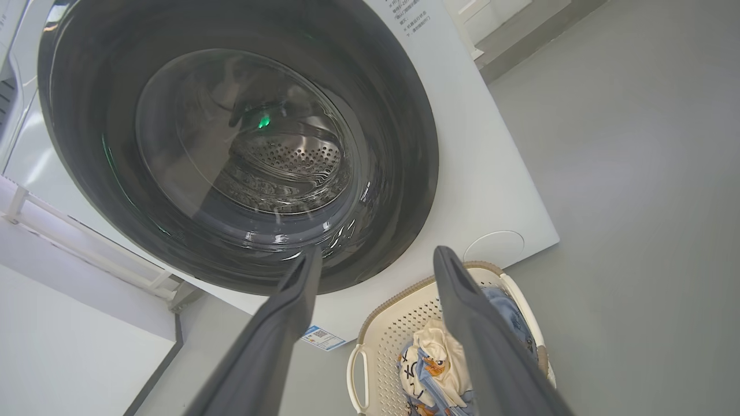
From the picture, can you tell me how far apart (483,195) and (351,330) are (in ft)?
1.406

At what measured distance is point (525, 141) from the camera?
2.498 feet

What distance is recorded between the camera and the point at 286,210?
1.613 ft

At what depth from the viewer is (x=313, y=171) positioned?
451 mm

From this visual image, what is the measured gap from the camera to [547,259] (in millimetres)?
535

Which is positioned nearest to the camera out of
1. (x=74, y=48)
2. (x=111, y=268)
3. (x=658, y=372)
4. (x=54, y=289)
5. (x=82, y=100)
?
(x=74, y=48)

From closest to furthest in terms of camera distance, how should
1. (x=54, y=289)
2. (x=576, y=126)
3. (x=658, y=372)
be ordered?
(x=658, y=372), (x=576, y=126), (x=54, y=289)

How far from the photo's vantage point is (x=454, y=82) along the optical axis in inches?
13.10

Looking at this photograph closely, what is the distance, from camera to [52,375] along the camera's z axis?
1245 millimetres

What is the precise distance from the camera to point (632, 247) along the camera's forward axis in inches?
17.85

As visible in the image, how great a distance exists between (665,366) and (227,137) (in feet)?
2.174

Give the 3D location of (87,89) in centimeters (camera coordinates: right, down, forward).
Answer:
(-30.6, -15.4, 29.4)

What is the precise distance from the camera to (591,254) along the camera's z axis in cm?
48.9

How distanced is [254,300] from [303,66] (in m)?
0.449

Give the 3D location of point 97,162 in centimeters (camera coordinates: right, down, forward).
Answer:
(-34.8, -8.8, 35.4)

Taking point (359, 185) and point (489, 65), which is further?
point (489, 65)

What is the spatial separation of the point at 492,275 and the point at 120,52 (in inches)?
21.25

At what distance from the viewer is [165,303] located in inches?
71.26

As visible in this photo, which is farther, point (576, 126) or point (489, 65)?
point (489, 65)

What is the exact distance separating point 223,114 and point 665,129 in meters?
0.789

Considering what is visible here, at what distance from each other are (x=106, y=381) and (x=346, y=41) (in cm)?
193.2

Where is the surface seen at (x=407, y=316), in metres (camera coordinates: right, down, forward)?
(0.076, 0.166, 0.551)

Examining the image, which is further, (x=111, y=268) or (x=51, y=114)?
(x=111, y=268)
